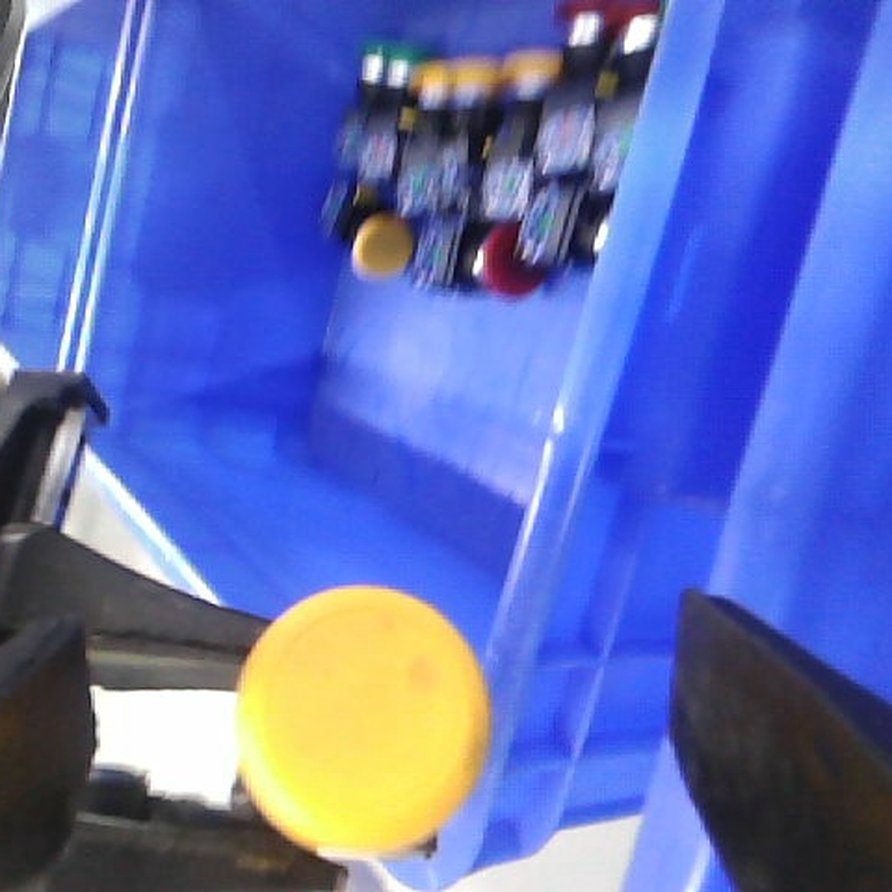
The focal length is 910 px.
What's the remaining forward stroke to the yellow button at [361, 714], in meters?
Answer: 0.017
